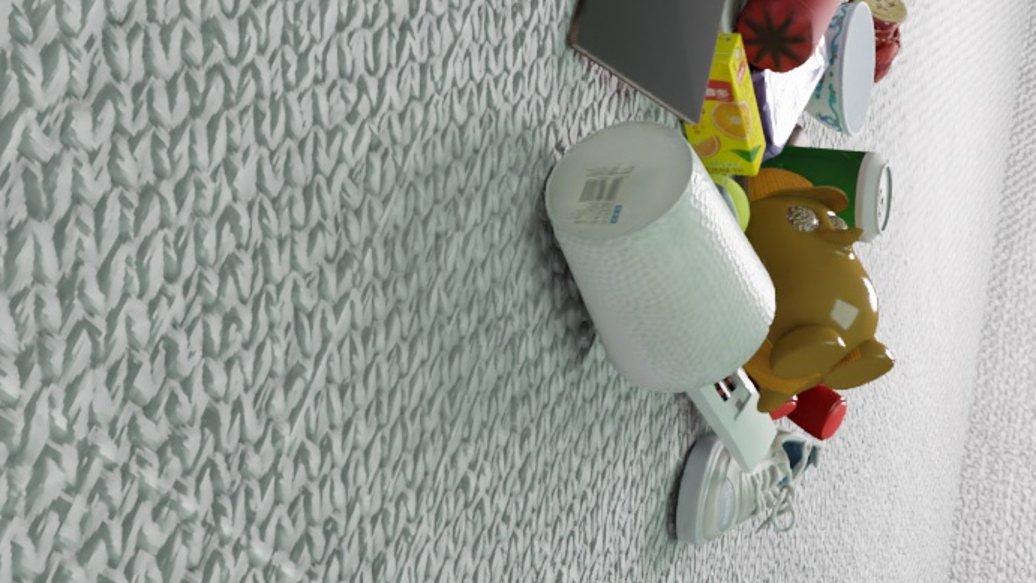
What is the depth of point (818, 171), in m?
1.291
